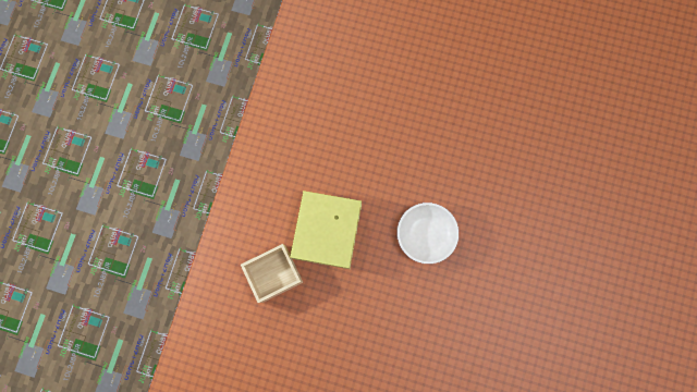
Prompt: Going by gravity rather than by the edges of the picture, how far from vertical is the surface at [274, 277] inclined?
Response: approx. 90°

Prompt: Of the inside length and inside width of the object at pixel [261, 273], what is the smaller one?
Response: approx. 0.056m

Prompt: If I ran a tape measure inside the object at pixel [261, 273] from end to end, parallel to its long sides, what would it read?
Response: approx. 0.063m

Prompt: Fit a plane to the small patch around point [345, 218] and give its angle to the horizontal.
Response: approx. 0°

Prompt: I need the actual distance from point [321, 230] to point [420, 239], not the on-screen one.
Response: approx. 0.158m

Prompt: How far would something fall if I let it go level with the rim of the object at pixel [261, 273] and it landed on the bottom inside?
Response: approx. 0.033m

